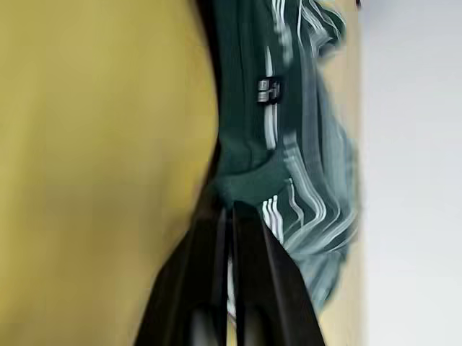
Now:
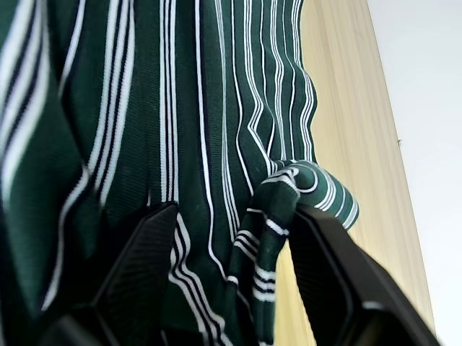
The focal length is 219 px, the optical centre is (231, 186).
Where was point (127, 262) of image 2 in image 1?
on the gripper
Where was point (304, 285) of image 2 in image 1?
on the gripper
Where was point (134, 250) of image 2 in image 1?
on the gripper
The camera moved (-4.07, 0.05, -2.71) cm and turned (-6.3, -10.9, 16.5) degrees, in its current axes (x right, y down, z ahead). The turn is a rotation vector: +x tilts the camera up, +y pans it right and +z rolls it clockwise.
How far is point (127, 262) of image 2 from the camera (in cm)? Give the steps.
Match in image 1: it moves with the camera, so can't triangulate
Estimated depth ≈ 6.0 cm
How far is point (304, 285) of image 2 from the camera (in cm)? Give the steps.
Match in image 1: it moves with the camera, so can't triangulate
Estimated depth ≈ 7.4 cm
